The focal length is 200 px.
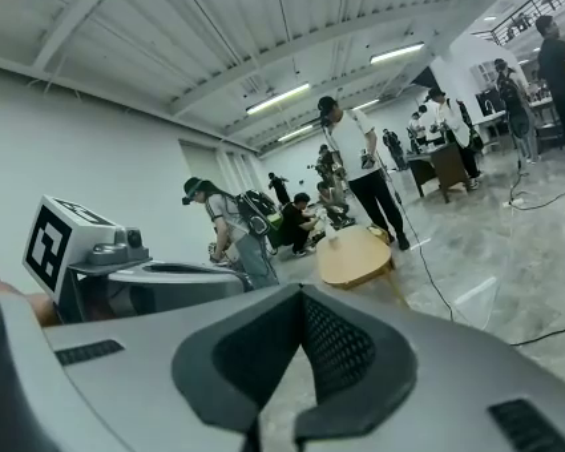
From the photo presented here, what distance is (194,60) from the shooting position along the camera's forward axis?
182.8cm

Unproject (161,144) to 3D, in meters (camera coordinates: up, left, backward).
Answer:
(1.065, 1.708, -2.448)

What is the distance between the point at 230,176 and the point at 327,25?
3.36m

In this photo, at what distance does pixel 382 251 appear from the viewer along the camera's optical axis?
4.106 feet

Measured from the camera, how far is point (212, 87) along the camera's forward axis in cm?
231.0

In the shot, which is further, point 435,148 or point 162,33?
point 435,148

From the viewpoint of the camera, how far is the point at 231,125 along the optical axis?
413.8 centimetres

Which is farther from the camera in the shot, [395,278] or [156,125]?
[156,125]

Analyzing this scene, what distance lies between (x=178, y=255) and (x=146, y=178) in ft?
3.10

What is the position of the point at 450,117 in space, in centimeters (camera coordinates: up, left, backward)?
(141.7, -230.6, -193.9)

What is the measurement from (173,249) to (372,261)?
203.0 cm

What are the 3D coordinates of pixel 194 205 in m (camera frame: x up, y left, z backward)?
(0.271, 1.275, -2.825)

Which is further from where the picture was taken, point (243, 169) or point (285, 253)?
point (243, 169)

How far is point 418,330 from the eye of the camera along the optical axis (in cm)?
6.4

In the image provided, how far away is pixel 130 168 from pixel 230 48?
1805 mm

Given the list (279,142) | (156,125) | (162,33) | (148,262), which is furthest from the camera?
(279,142)

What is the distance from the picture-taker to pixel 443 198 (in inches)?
94.31

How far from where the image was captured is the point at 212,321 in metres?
0.08

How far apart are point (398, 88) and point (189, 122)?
5014 mm

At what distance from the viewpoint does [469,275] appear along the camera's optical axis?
1.09 metres

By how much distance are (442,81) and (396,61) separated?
4.671 feet

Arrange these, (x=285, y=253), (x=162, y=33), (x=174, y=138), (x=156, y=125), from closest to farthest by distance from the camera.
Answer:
(x=162, y=33), (x=156, y=125), (x=174, y=138), (x=285, y=253)

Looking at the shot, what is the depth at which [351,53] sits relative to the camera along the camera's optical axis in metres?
2.68
